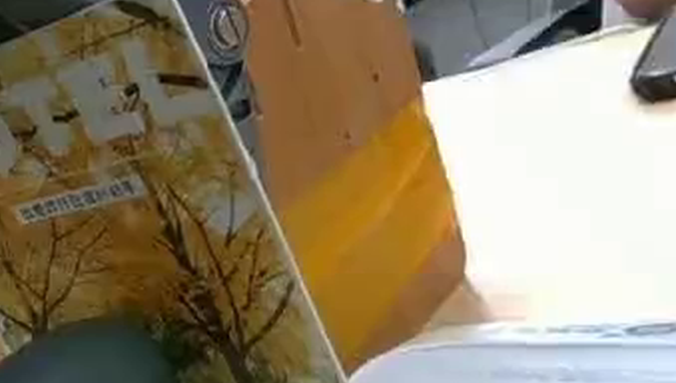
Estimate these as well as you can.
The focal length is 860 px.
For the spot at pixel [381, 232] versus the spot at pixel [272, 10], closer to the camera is the spot at pixel [272, 10].
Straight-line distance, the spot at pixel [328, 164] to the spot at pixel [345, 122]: 0.015 m.
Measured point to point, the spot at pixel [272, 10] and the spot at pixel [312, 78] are 0.021 m apart.
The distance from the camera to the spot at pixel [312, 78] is 0.223 m.
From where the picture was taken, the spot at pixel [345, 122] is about 0.234 m away.
